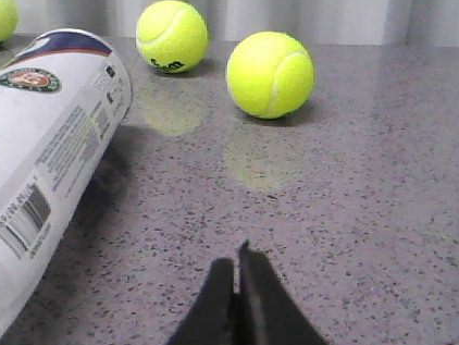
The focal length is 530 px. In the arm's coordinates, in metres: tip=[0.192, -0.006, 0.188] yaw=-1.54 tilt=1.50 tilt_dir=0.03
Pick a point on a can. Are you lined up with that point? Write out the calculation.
Can: pixel (0, 188)
Spot straight below the gripper: below the picture
Offset right in the picture: about -0.086 m
Offset up in the picture: about 0.077 m
Picture right, in the arm's axes = (cos(yaw), sin(yaw)) = (cos(-1.54), sin(-1.54)) = (0.031, -1.000)
Picture up, in the arm's axes = (-sin(yaw), cos(yaw)) = (1.000, 0.031)
Move = offset right * picture right + offset up * picture up = -0.086 * (0.031, -1.000) + 0.077 * (1.000, 0.031) = (0.074, 0.088) m
Target = tip + move = (0.192, -0.006) + (0.074, 0.088) = (0.266, 0.082) m
Distance to move = sqrt(0.074^2 + 0.088^2) = 0.115 m
Lined up (within 0.02 m)? 0.115 >= 0.02, so no
